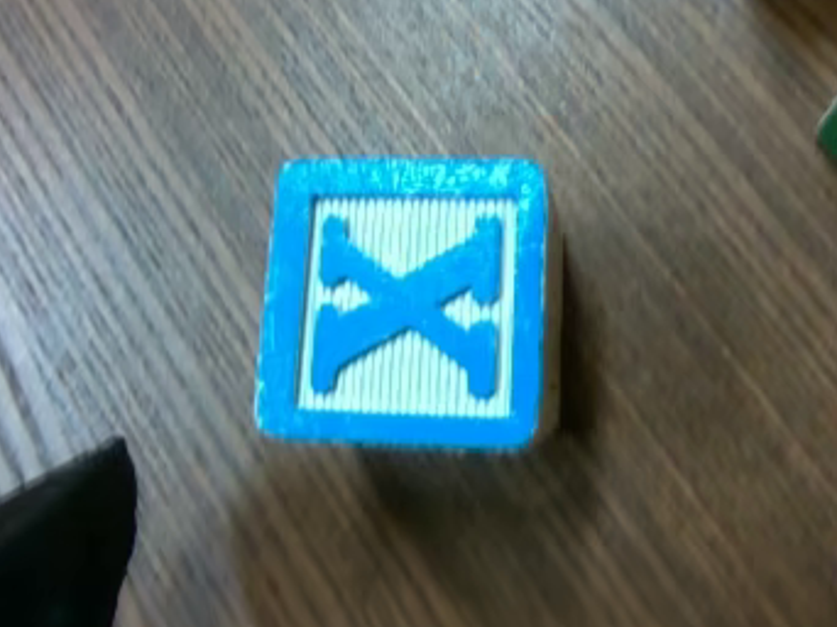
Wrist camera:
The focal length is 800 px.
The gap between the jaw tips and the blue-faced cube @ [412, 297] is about 29 millimeters.
